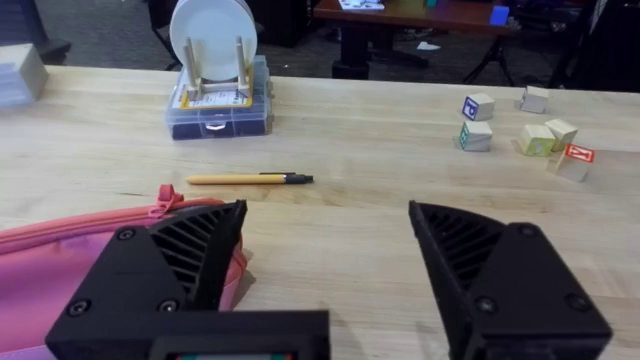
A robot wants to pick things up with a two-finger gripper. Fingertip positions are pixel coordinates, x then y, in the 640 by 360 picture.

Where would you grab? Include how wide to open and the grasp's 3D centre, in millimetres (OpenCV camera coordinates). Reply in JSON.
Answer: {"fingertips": [[459, 127], [470, 157]], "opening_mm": 69, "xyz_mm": [187, -45, 489]}

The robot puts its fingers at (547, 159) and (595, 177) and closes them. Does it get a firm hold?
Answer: Yes

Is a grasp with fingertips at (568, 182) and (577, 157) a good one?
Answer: Yes

